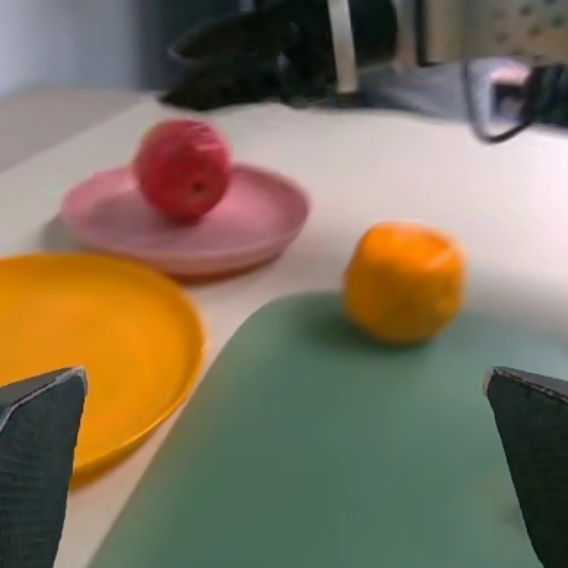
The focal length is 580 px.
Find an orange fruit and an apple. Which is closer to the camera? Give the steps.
Orange fruit: at (403, 278), depth ≈ 31.8 cm
Apple: at (183, 156), depth ≈ 43.5 cm
Depths: 31.8 < 43.5
Closer to the camera: orange fruit
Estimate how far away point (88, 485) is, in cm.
26.2
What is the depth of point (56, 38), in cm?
89.4
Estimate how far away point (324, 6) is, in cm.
31.2
